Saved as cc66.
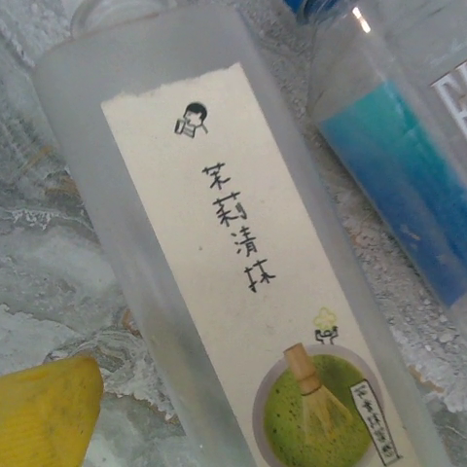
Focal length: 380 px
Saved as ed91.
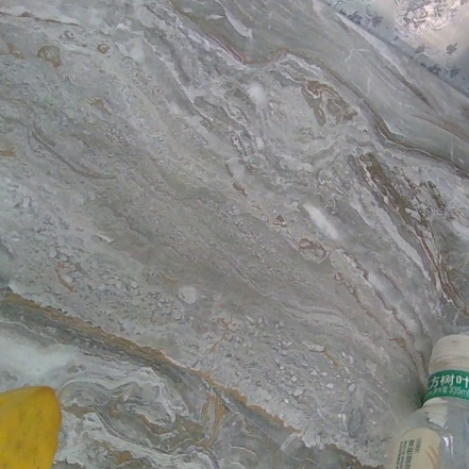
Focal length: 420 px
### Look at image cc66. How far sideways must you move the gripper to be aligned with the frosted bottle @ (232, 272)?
1.3 cm to the left

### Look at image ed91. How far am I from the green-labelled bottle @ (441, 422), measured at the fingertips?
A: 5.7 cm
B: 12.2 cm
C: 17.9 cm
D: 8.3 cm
C

